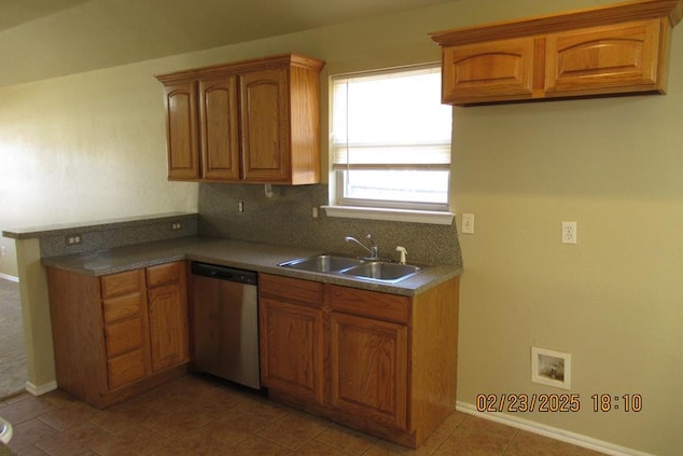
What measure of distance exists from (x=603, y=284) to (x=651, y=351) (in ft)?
1.25

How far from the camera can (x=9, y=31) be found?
429cm

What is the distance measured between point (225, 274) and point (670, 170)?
2500 millimetres

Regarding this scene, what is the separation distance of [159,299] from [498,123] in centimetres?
236

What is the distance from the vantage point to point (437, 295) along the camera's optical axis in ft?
8.87

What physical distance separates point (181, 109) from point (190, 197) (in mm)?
849

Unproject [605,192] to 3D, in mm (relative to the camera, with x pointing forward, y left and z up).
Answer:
(2451, -1304, 175)

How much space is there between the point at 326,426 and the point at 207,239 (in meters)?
1.84

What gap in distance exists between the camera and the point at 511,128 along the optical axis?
8.77ft

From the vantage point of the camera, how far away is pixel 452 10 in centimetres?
278

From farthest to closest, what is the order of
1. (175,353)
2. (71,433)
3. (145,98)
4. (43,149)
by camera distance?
(43,149) → (145,98) → (175,353) → (71,433)

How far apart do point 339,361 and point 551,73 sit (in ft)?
5.89

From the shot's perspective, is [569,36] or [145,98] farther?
[145,98]

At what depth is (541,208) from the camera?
263 centimetres

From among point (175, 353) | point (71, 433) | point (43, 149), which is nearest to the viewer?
point (71, 433)

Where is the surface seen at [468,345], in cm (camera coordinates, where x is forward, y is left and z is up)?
(295, -75, -70)

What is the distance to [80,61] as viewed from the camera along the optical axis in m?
4.62

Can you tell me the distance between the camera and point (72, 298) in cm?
306

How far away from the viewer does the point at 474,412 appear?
296cm

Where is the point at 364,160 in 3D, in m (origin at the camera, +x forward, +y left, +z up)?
(3.29, -0.15, 0.45)

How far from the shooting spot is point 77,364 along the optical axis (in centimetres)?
313

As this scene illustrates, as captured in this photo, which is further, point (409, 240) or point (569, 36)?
point (409, 240)

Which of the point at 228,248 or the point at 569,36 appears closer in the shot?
the point at 569,36
